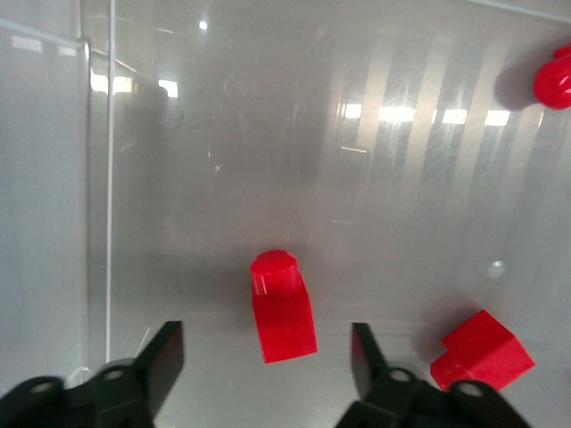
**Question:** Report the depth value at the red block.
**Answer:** 18cm

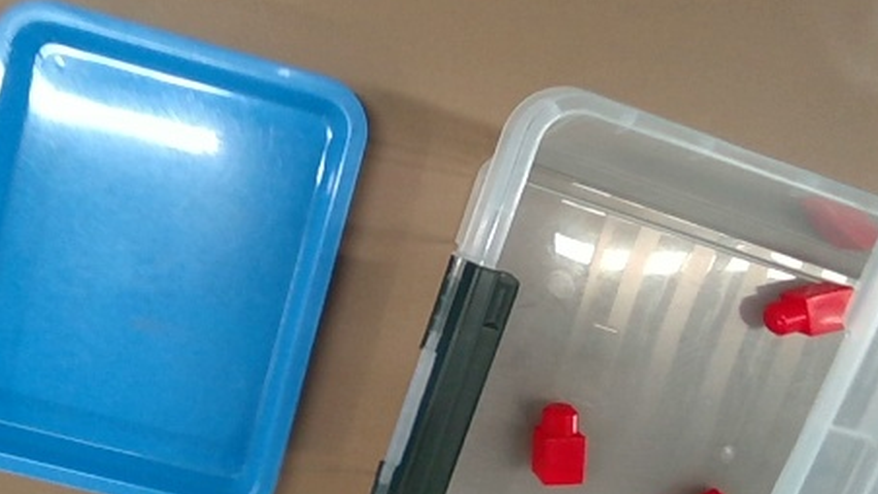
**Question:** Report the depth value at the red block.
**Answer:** 55cm

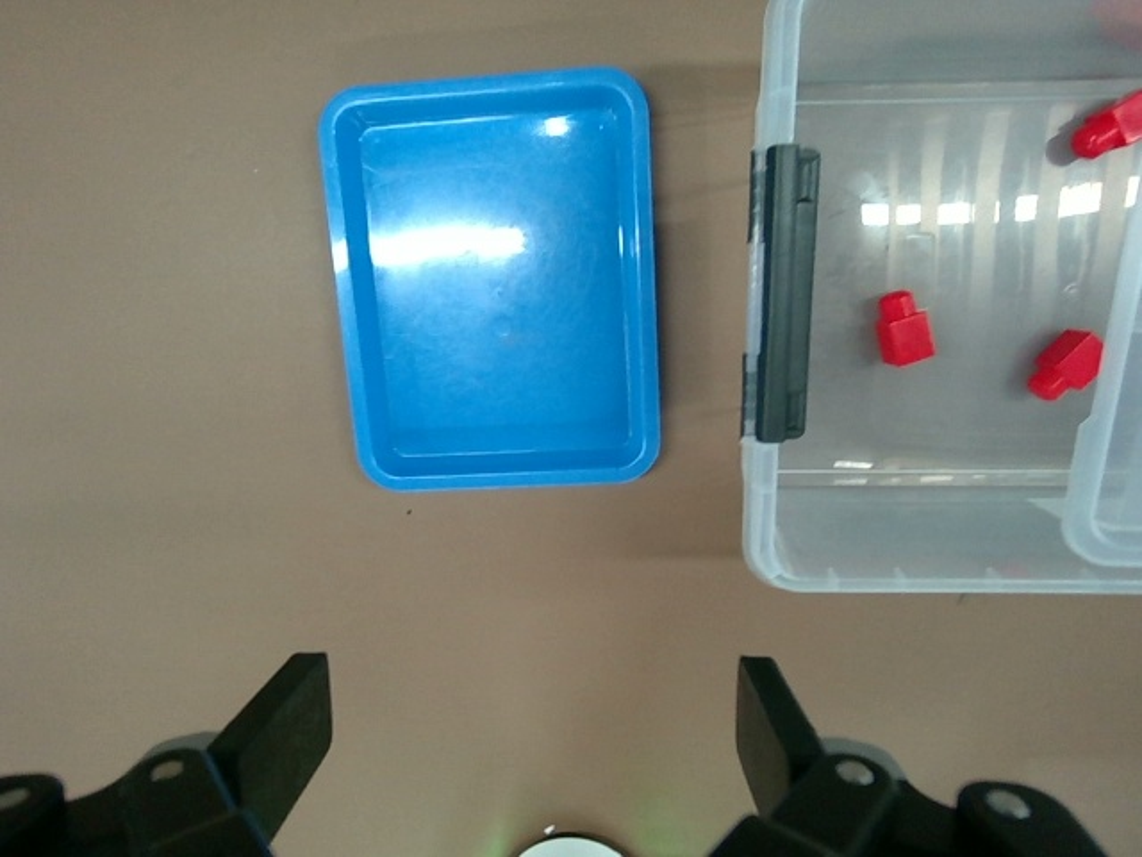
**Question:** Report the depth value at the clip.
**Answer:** 42cm

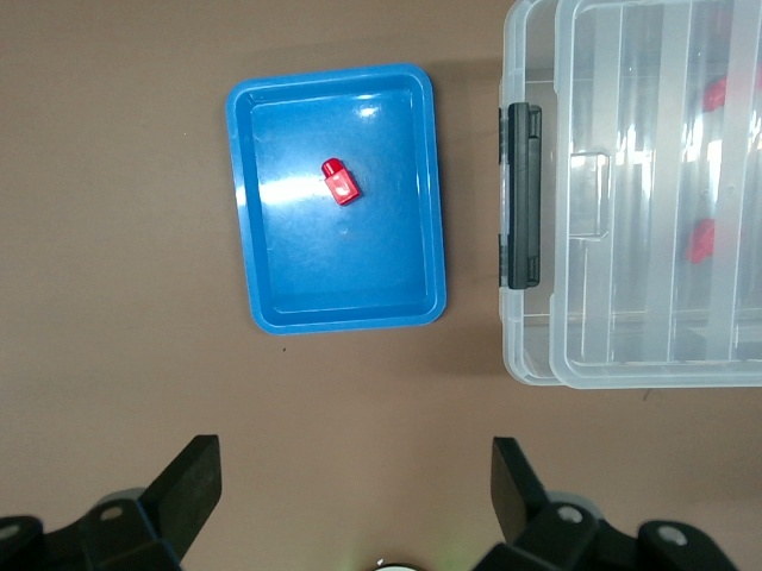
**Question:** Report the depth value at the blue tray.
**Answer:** 62cm

